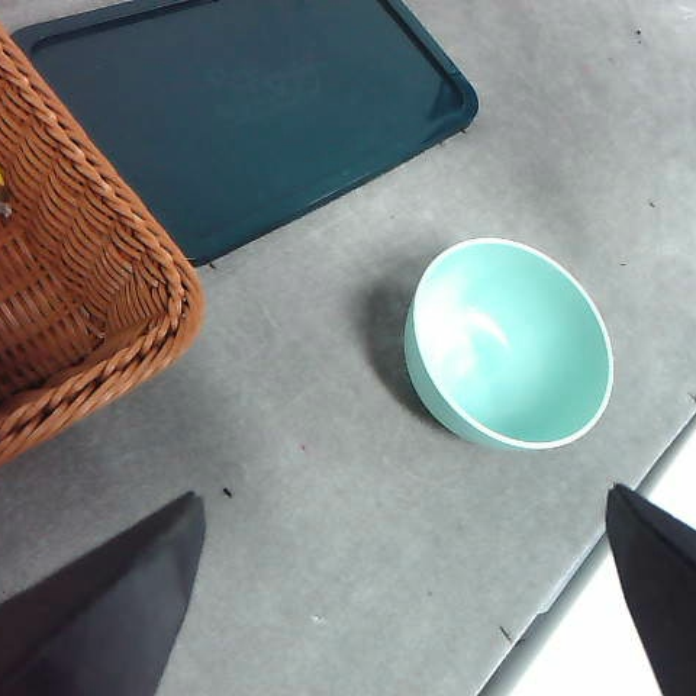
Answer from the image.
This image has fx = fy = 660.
Input: What direction, left or right, puts the gripper in line with the basket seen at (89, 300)?
Output: Left
Input: What's the left-right separation from the fingertips to the teal bowl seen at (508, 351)? [inches]
Output: 2.4 inches right
Input: What's the approach-axis offset to the basket from the fingertips? [inches]
Output: 7.6 inches
